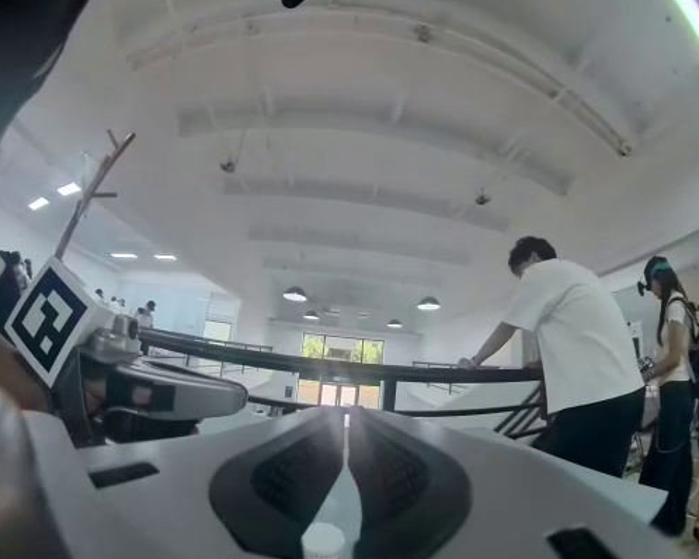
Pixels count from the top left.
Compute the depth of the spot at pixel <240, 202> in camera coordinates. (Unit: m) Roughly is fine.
3.8 metres
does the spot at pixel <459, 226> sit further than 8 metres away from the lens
No
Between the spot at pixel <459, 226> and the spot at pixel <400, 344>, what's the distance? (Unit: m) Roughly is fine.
4.4 metres
